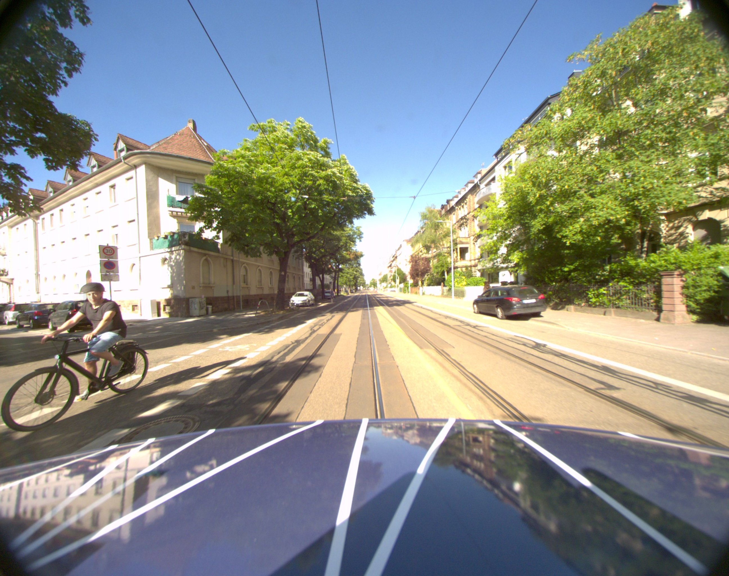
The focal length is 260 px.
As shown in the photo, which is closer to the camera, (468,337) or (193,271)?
(468,337)

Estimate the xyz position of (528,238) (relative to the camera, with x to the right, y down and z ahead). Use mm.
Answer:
(8317, -2693, 13068)

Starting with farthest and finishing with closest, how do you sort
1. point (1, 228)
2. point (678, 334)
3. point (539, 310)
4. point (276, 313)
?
1. point (1, 228)
2. point (276, 313)
3. point (539, 310)
4. point (678, 334)

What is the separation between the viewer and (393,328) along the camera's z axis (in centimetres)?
1073

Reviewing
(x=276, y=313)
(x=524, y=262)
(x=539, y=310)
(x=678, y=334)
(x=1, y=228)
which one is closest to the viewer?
(x=678, y=334)

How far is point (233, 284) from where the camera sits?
19.8 m

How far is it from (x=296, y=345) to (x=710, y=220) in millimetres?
18791

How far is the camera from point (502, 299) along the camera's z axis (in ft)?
37.7

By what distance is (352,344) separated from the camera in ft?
25.7

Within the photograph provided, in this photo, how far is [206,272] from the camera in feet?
55.0

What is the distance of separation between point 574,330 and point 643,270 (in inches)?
116

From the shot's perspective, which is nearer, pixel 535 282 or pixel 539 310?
pixel 539 310

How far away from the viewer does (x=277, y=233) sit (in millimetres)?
20556

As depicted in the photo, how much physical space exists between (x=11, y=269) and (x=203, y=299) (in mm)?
34558

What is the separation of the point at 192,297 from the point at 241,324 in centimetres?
483

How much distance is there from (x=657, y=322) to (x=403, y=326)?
340 inches

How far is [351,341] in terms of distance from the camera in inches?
325

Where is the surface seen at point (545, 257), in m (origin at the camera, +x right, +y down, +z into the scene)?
(9.40, -1.76, 13.41)

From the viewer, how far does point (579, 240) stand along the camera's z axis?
32.5 feet

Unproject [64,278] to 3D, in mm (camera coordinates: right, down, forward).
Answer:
(-27539, -1097, 23394)

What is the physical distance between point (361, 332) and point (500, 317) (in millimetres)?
6696

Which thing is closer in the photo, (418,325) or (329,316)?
(418,325)

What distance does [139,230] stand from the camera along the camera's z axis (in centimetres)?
1669
